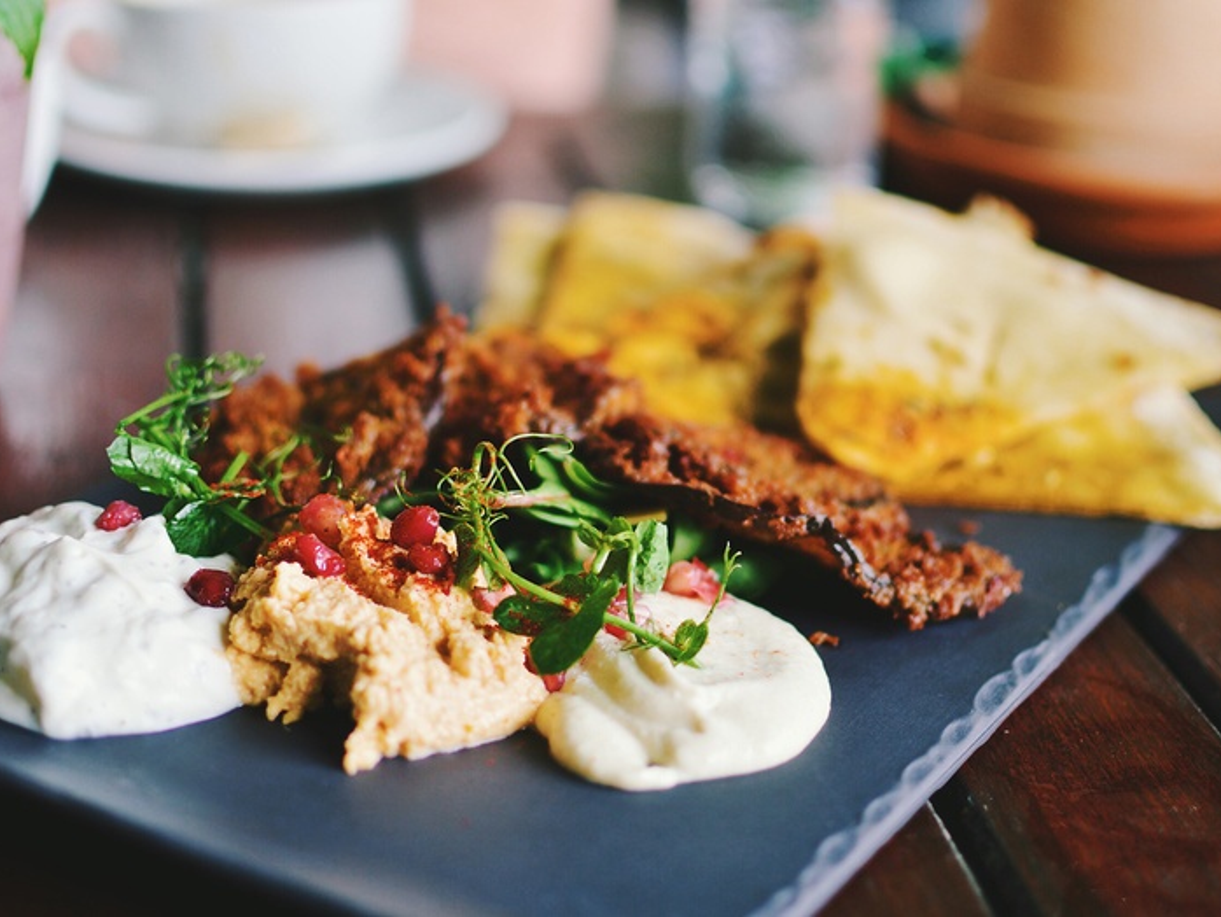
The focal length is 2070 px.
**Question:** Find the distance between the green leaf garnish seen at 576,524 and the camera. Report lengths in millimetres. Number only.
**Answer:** 429

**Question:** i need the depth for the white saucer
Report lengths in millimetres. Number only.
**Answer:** 667

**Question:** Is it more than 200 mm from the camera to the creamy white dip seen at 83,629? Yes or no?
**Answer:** yes

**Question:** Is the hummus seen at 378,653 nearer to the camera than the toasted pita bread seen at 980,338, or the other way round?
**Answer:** hummus

